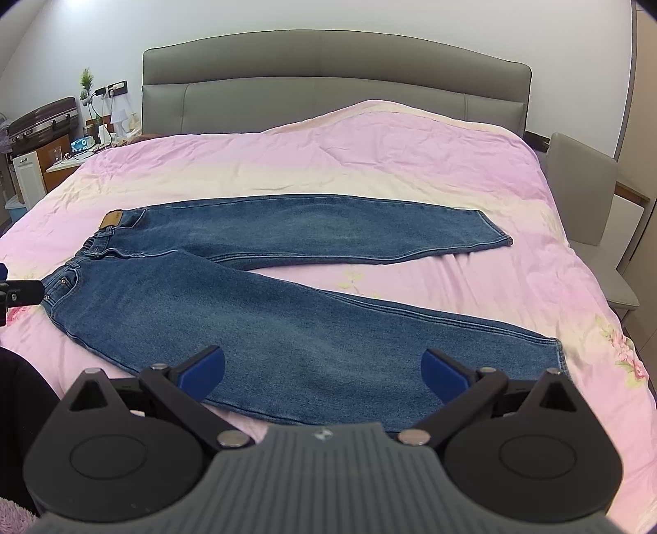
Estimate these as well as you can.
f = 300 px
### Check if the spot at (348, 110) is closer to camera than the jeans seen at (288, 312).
Nope.

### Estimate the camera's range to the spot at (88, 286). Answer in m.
Roughly 0.420 m.

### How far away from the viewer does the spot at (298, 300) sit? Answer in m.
Roughly 0.460 m.

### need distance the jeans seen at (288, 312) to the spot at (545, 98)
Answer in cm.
Roughly 165.5 cm.

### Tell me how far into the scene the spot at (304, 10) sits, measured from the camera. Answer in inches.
Roughly 40.4 in.

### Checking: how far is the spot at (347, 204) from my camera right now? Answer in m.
Roughly 0.657 m.

